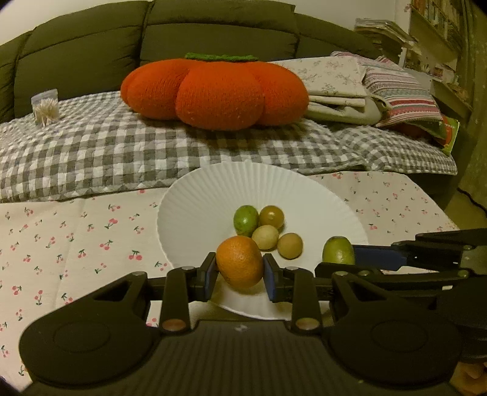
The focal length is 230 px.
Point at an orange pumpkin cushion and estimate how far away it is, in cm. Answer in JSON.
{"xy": [208, 95], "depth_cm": 27.7}
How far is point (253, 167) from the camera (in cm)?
29.3
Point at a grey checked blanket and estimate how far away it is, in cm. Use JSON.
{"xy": [100, 147], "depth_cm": 27.6}
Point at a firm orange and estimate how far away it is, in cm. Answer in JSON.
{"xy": [239, 257], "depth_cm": 13.4}
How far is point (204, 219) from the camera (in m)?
0.230
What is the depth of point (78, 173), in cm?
25.6
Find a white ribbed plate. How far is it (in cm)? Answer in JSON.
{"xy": [198, 206], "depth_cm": 23.4}
